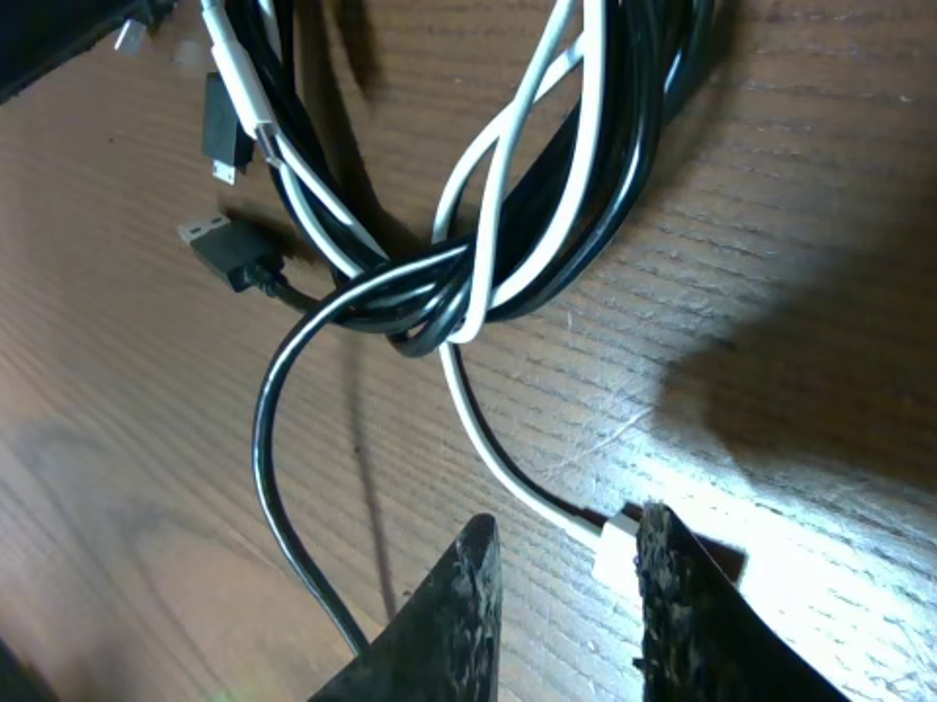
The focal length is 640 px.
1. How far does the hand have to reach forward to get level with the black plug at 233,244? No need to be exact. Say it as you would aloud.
eight centimetres
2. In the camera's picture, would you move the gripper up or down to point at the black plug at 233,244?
up
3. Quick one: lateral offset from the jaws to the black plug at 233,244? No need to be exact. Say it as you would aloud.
left: eight centimetres
